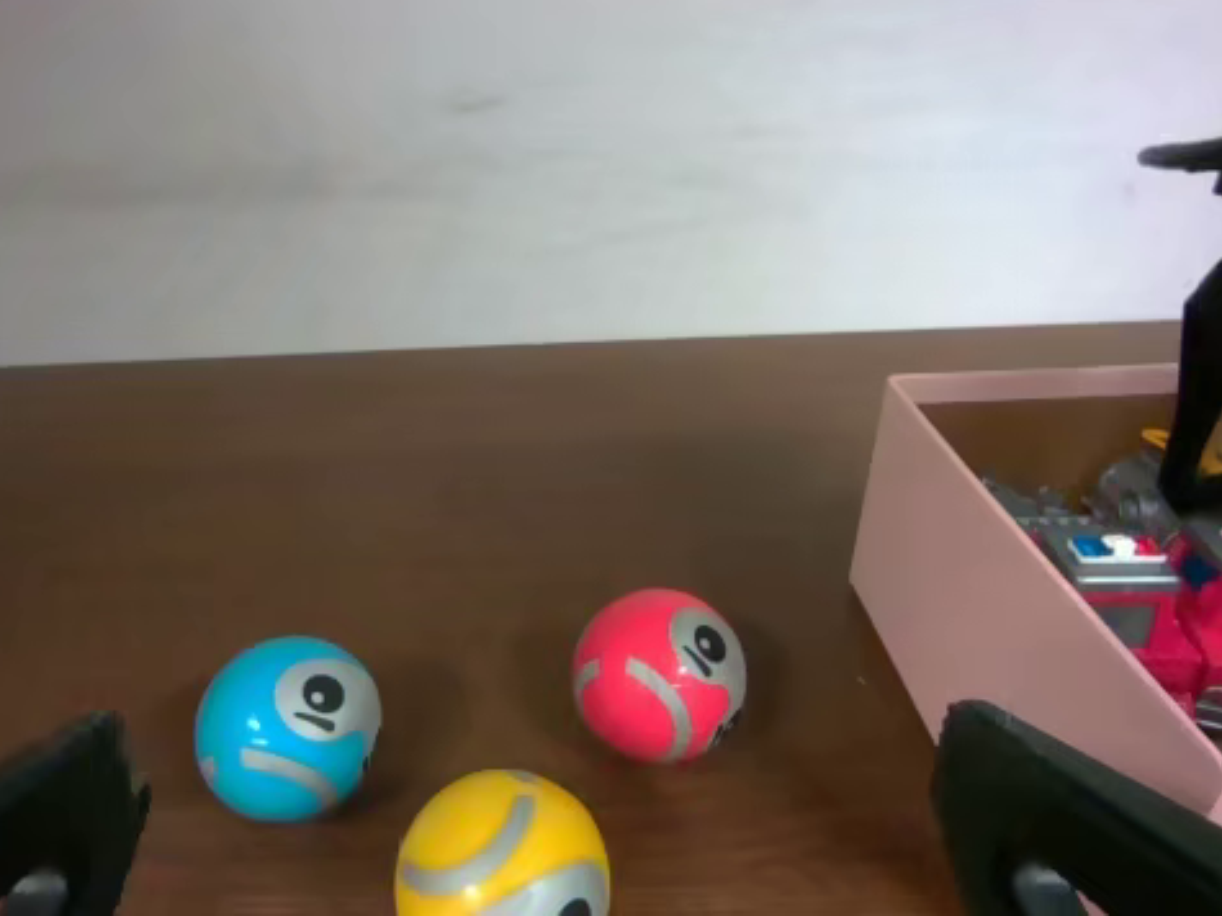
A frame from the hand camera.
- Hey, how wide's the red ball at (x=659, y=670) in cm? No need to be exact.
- roughly 6 cm
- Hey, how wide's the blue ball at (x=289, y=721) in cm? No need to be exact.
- roughly 6 cm
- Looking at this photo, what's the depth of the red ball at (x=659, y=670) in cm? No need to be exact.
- roughly 27 cm
